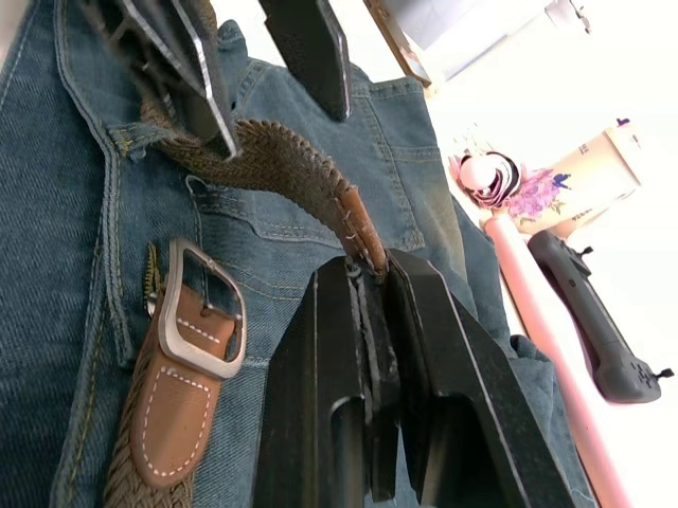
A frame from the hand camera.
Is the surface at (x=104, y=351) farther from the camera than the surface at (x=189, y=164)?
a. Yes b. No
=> b.
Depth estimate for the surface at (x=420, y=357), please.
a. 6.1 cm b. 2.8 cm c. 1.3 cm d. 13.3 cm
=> a.
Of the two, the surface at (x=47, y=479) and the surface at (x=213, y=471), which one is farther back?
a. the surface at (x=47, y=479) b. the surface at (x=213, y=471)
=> b.
